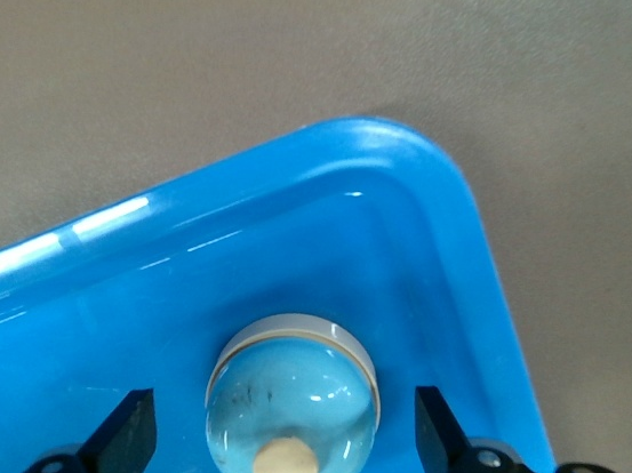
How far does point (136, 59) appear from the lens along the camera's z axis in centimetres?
15.1

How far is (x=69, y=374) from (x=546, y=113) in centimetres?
20.3

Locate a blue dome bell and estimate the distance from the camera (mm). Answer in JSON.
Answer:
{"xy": [294, 410], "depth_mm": 134}

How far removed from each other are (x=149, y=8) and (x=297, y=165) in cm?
8.1

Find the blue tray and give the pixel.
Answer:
(287,200)

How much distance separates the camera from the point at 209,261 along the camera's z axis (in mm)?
162

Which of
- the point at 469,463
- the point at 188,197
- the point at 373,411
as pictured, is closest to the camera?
the point at 469,463

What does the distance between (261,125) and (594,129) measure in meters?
0.115

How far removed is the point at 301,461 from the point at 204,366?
59mm

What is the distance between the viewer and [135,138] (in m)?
0.157

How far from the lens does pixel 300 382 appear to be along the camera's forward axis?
0.447 ft

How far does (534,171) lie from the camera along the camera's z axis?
0.155m

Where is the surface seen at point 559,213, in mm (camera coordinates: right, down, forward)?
(87, -8, 157)

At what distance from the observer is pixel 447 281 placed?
0.427 ft

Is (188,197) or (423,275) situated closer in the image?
(188,197)

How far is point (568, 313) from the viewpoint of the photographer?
0.541ft

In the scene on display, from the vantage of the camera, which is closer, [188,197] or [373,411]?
[188,197]

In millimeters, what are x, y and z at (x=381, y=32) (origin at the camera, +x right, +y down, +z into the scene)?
(22, -68, 147)

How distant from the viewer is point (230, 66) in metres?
0.151
